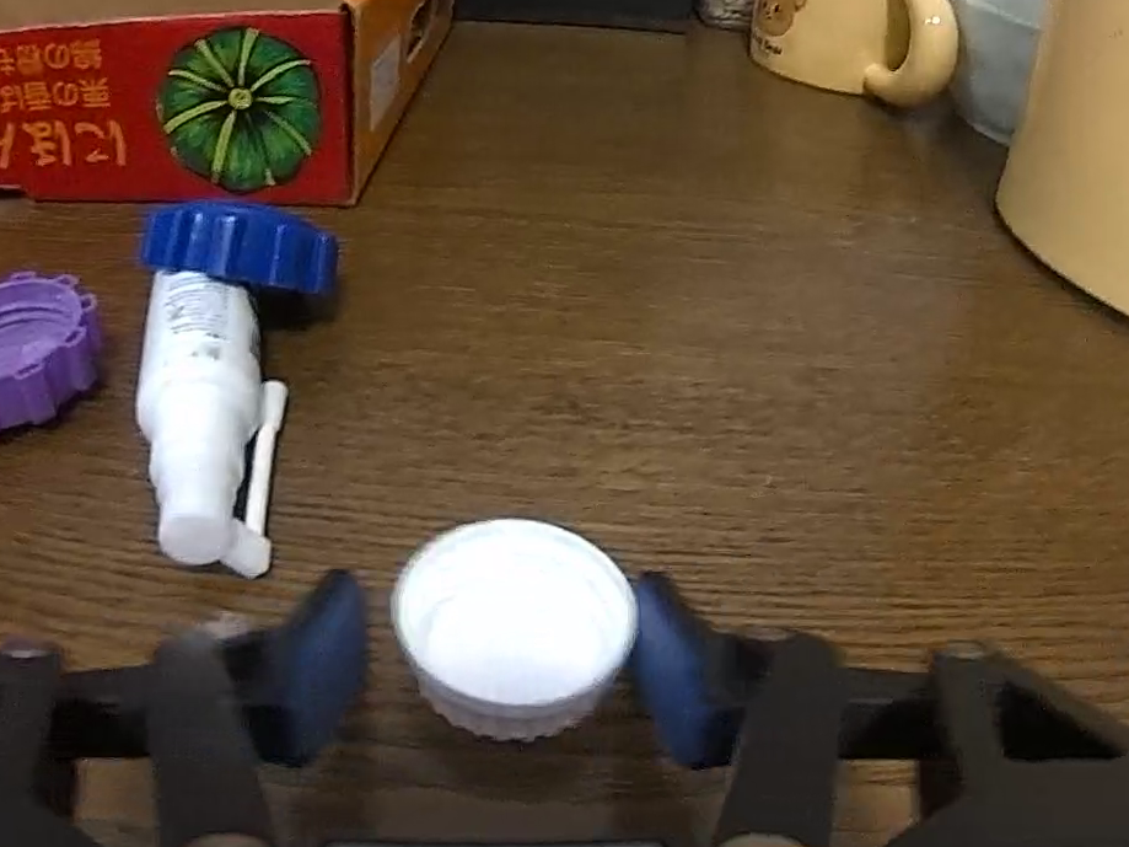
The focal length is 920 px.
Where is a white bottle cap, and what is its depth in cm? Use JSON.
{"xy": [515, 644], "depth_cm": 12.6}
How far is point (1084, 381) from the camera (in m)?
0.237
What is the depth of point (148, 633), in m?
0.165
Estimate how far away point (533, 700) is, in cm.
12.0
